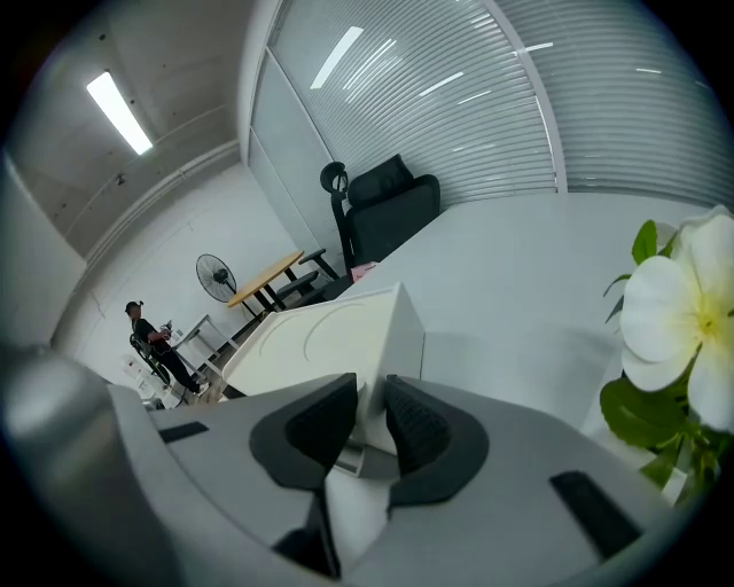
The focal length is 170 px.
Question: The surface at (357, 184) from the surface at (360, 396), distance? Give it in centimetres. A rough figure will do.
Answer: 92

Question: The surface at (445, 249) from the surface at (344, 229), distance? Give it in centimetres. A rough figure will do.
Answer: 59

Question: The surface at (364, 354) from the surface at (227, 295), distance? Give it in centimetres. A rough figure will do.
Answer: 272

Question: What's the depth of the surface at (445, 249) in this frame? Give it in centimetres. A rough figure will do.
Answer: 36

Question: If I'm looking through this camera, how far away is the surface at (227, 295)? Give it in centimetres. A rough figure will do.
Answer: 202

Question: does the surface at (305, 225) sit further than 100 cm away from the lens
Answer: yes

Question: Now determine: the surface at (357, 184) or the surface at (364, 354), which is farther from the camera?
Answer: surface at (357, 184)

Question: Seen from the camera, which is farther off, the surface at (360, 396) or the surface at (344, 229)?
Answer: surface at (344, 229)

